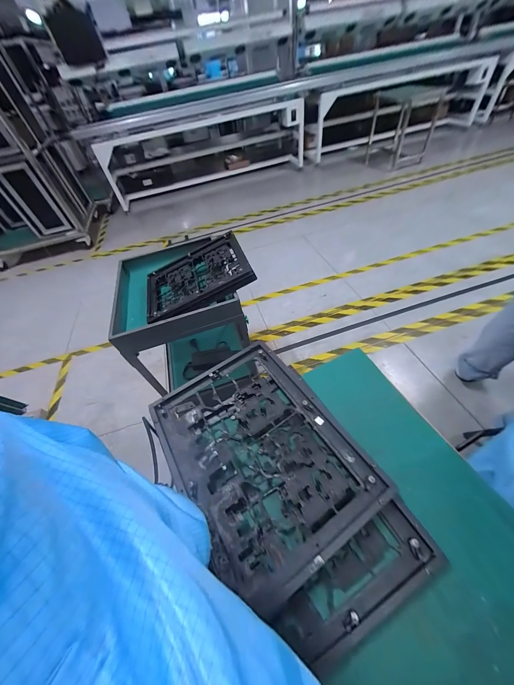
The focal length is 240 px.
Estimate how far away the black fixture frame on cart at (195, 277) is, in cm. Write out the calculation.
Opposite edges: (146, 320), (250, 264)
Physical size ~ 38.3 cm
Size in pixels = sqrt((250 - 146)**2 + (320 - 264)**2) = 118 px
Distance from the camera = focal length * physical size / size in pixels = 240 * 38.3 / 118 = 77.9 cm
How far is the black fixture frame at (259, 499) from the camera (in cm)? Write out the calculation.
Opposite edges: (181, 386), (330, 561)
Physical size ~ 38.1 cm
Size in pixels = sqrt((330 - 181)**2 + (561 - 386)**2) = 230 px
Distance from the camera = focal length * physical size / size in pixels = 240 * 38.1 / 230 = 39.8 cm
